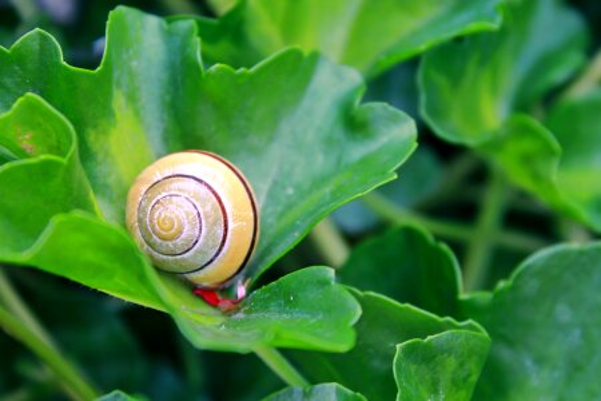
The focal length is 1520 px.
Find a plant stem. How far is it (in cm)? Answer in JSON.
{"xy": [448, 226], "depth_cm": 30.0}
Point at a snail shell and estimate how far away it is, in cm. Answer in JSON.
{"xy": [194, 217], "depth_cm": 22.5}
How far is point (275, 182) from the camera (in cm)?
23.7
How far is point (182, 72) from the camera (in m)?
0.23
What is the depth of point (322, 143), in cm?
23.8
